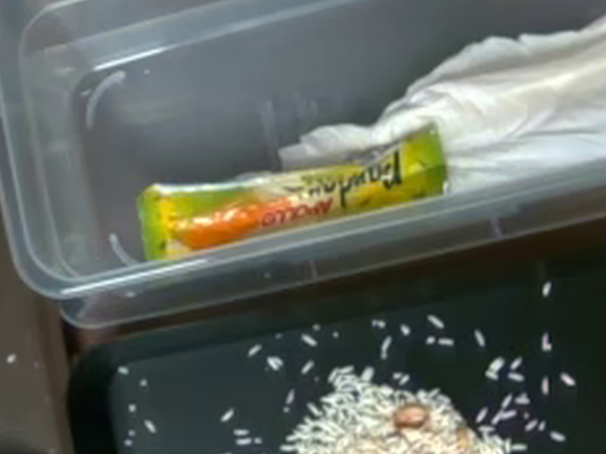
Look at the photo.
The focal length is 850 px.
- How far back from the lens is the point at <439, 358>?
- 38.6 cm.
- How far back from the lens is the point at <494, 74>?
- 38.5 cm.
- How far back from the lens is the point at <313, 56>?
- 41.1 cm.
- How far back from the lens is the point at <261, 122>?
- 40.6 cm.
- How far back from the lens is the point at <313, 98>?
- 40.7 cm.
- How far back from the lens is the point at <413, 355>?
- 38.6 cm.
